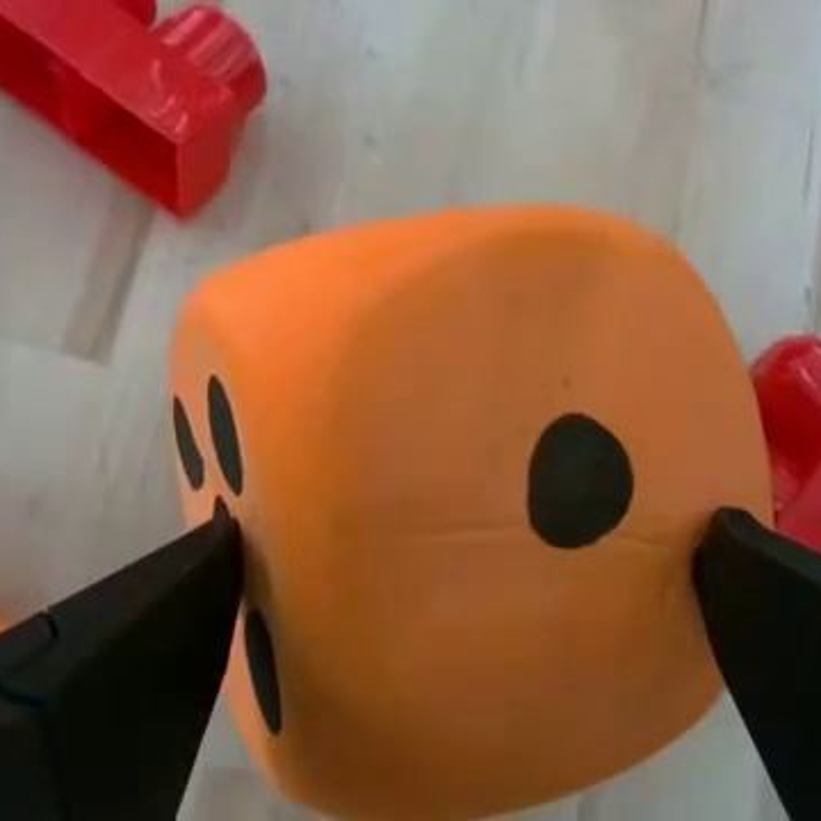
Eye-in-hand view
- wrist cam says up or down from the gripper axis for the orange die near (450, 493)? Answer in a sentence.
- In image space, the end effector points at the orange die near (450, 493) after moving up.
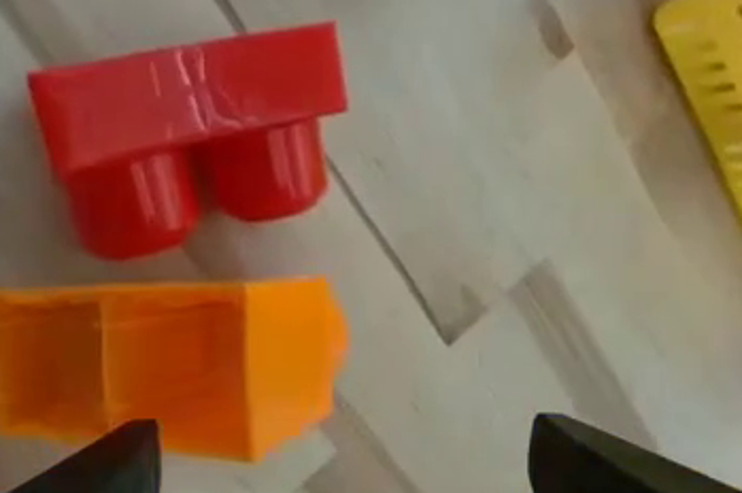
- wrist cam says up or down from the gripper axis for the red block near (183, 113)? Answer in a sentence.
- In image space, the end effector points at the red block near (183, 113) after moving up.
